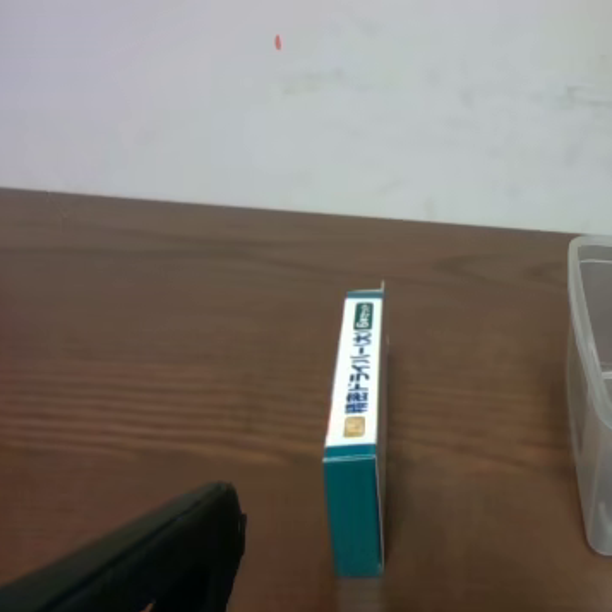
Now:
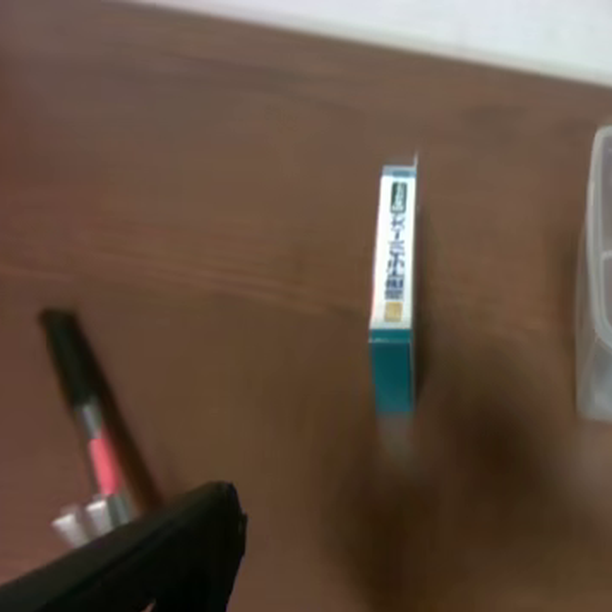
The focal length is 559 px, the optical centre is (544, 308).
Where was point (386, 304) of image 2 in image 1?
[346, 418]
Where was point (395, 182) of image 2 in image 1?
[359, 303]
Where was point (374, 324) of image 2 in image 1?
[331, 442]
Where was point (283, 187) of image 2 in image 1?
[241, 339]
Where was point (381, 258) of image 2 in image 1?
[342, 372]
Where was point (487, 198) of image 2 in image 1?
[463, 335]
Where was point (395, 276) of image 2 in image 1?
[357, 390]
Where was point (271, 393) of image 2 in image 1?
hidden
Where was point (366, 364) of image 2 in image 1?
[324, 516]
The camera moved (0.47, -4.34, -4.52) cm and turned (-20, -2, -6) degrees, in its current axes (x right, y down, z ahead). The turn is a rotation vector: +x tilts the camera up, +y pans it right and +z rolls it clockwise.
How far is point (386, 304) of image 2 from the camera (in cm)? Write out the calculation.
Same point in image 1: (346, 418)
Lens distortion: small
With the camera's turn undone = (346, 418) rotated by (20, 2, 6) degrees = (368, 201)
Shift in y = 201 − 304 = -103 px
Pixels from centre = 201 − 308 = -107 px
Depth = (focal length × move down − pixels from centre × move ahead) ÷ shift = (559 × (-4.34) − (-107) × (-4.52)) ÷ (-103) = (-2426.06 − 483.64) ÷ (-103) = -2909.7 ÷ (-103) = 28.2 cm
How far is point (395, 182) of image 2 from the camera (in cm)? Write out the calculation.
Same point in image 1: (359, 303)
Lens distortion: small
With the camera's turn undone = (359, 303) rotated by (20, 2, 6) degrees = (380, 80)
Shift in y = 80 − 182 = -102 px
Pixels from centre = 80 − 308 = -228 px
Depth = (focal length × move down − pixels from centre × move ahead) ÷ shift = (559 × (-4.34) − (-228) × (-4.52)) ÷ (-102) = (-2426.06 − 1030.56) ÷ (-102) = -3456.62 ÷ (-102) = 33.9 cm
